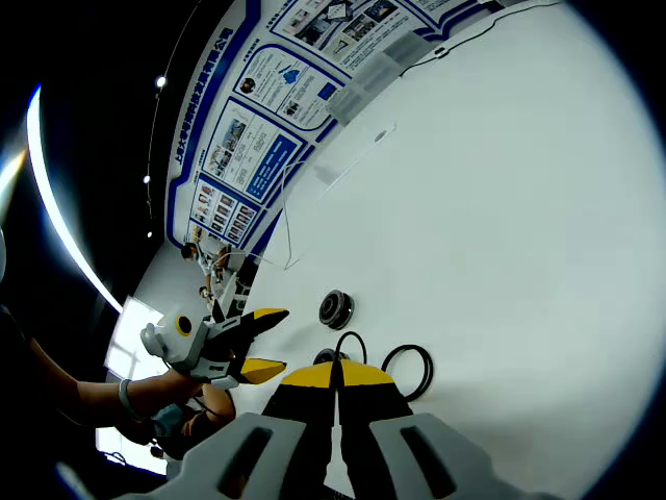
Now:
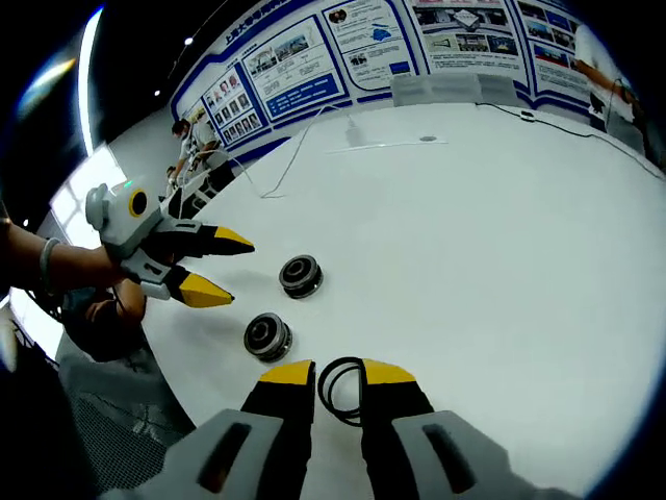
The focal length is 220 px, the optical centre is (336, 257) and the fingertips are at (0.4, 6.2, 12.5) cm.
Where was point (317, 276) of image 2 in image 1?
[347, 302]
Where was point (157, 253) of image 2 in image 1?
[217, 355]
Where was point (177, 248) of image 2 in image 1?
[231, 343]
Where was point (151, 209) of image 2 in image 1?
[197, 325]
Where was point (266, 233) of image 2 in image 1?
[299, 294]
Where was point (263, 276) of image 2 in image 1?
[309, 327]
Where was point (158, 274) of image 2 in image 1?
[222, 370]
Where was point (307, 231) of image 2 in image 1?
[330, 272]
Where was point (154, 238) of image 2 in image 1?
[209, 344]
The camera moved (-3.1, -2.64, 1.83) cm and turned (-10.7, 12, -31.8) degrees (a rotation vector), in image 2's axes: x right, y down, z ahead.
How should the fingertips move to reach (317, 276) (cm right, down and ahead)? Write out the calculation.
In image 1: (347, 302)
Lens distortion: small
With the camera's turn undone = (347, 302) rotated by (10.7, -12, 31.8) degrees = (289, 249)
Shift in x = 289 - 317 = -28 px
Pixels from centre = 289 - 336 = -47 px
Depth = (focal length * move right - pixels from centre * move ahead) / shift = (220 * (-3.1) - (-47) * 1.83) / (-28) = (-682 - (-86.01)) / (-28) = -595.99 / (-28) = 21.3 cm
Right of the camera = (x - centre x) * depth / focal length = (317 - 336) * 21.3 / 220 = -1.8 cm
Down from the camera = (y - centre y) * depth / focal length = (276 - 257) * 21.3 / 220 = 1.8 cm
From the fingertips = (right, down, depth) - fingertips = (-1.8, 1.8, 21.3) - (0.4, 6.2, 12.5) = (-2.2, -4.4, 8.8) cm
Between the fingers? no
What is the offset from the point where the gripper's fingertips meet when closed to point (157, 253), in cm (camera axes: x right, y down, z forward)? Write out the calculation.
In image 1: (217, 355)
Lens distortion: too large to triangulate
Depth: about 19.3 cm
Right of the camera: about -20.8 cm
Down from the camera: about -0.4 cm
From the fingertips = (right, down, depth) - fingertips = (-20.8, -0.4, 19.3) - (0.4, 6.2, 12.5) = (-21.2, -6.6, 6.8) cm
Between the fingers? no
